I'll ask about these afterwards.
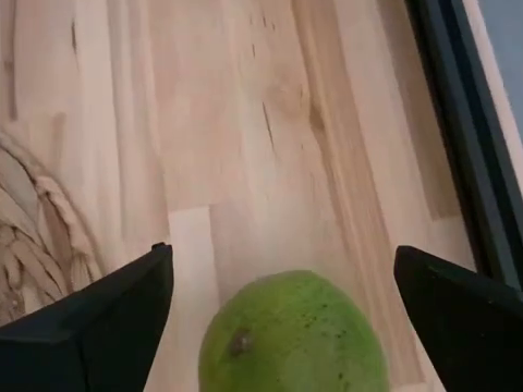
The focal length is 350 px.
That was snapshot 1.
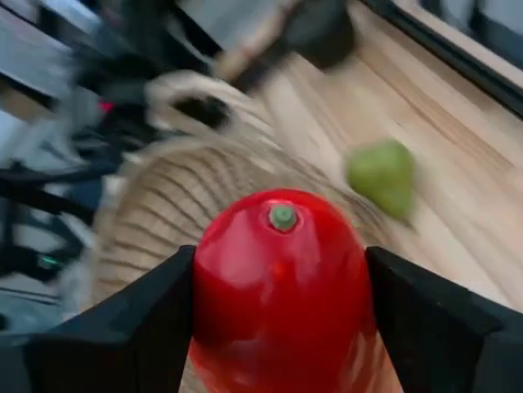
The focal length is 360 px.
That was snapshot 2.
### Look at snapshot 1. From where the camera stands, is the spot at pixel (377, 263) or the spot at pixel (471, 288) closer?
The spot at pixel (471, 288)

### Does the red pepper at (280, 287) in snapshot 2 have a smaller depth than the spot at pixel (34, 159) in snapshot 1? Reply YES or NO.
YES

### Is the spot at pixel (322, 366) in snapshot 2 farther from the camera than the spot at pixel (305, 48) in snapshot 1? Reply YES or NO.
NO

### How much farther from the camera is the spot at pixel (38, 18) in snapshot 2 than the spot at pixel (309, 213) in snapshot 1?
387.7 centimeters

